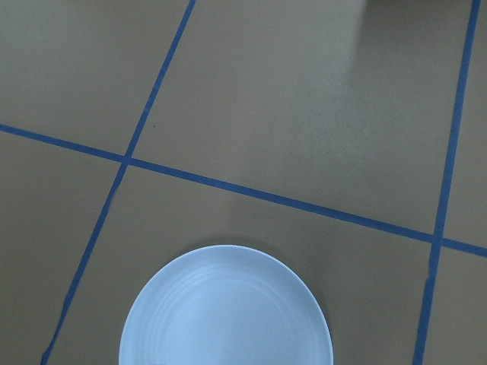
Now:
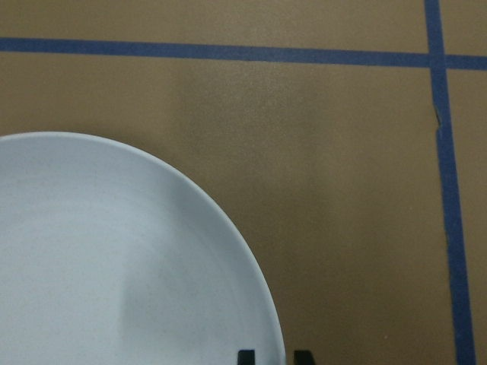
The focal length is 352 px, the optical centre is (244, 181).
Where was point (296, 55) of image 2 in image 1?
[359, 221]
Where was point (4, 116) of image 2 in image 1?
[213, 223]
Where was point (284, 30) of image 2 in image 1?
[356, 205]
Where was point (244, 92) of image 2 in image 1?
[328, 235]
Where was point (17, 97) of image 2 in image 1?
[220, 215]
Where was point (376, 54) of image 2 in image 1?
[403, 229]
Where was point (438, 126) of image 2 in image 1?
[428, 277]
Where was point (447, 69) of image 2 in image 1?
[442, 246]
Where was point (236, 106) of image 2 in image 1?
[323, 242]
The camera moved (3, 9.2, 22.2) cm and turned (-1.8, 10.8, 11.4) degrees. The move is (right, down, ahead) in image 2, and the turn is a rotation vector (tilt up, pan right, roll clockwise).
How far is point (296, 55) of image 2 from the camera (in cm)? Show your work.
Match in image 1: (359, 221)
Lens distortion: small
Corrected for the turn = (359, 221) rotated by (1.8, -10.8, -11.4) degrees = (294, 192)
Shift in y = 192 - 55 = 137 px
Pixels from centre = 192 - 181 = 11 px
Depth = (focal length · move down - pixels from centre · move ahead) / shift = (352 · 9.2 - 11 · 22.2) / 137 = (3238.4 - 244.2) / 137 = 2994.2 / 137 = 21.9 cm
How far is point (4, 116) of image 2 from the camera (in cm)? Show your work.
Match in image 1: (213, 223)
Lens distortion: small
Corrected for the turn = (213, 223) rotated by (1.8, -10.8, -11.4) degrees = (153, 225)
Shift in x = 153 - 4 = 149 px
Pixels from centre = 153 - 244 = -91 px
Depth = (focal length · move right - pixels from centre · move ahead) / shift = (352 · 3 - (-91) · 22.2) / 149 = (1056 - (-2020.2)) / 149 = 3076.2 / 149 = 20.6 cm
